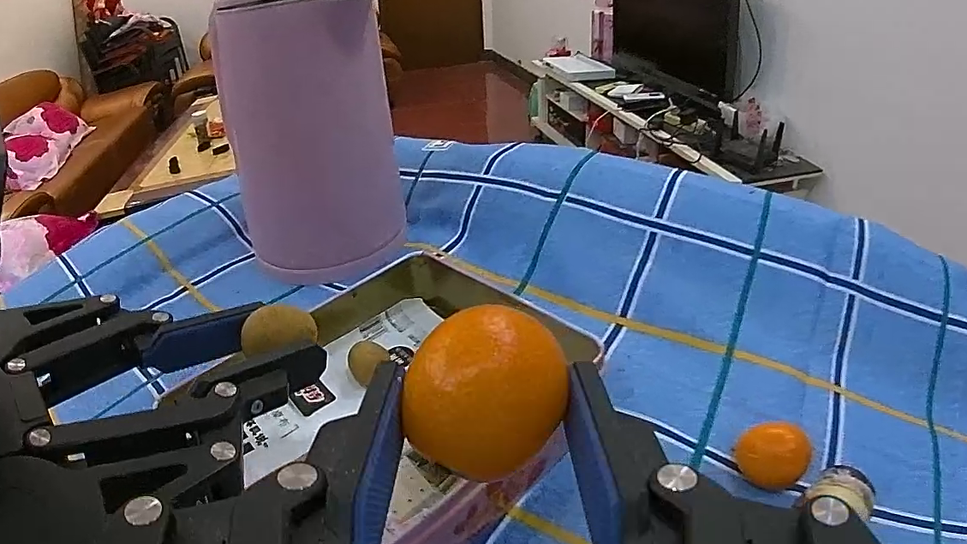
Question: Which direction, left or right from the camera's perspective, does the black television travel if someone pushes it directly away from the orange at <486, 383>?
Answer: right

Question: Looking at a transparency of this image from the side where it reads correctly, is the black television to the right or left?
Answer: right

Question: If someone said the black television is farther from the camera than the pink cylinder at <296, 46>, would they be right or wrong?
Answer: right

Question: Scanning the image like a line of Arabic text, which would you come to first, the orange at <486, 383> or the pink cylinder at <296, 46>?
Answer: the orange

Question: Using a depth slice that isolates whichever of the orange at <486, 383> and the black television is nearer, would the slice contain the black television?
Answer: no

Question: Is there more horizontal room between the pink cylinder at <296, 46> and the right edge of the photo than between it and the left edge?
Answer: yes

